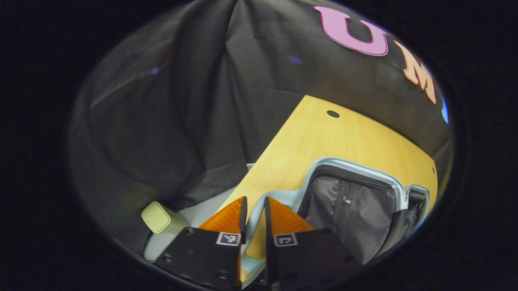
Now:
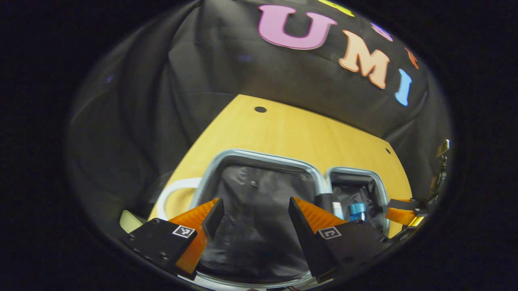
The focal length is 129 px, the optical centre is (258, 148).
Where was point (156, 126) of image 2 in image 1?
[211, 119]
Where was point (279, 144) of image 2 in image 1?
[359, 154]
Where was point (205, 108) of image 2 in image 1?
[268, 106]
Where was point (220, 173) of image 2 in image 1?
[311, 184]
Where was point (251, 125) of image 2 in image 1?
[330, 130]
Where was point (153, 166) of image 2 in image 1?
[201, 162]
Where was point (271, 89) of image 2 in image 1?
[341, 93]
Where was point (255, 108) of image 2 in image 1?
[327, 112]
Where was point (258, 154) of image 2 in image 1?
[356, 166]
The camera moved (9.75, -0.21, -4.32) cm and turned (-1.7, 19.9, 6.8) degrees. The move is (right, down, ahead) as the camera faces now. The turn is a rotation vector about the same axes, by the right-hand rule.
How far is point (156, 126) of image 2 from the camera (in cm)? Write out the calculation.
Same point in image 1: (211, 119)
Lens distortion: too large to triangulate
Estimated depth ~ 48.3 cm
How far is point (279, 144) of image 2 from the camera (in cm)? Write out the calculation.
Same point in image 1: (359, 154)
Lens distortion: too large to triangulate
Estimated depth ~ 38.7 cm
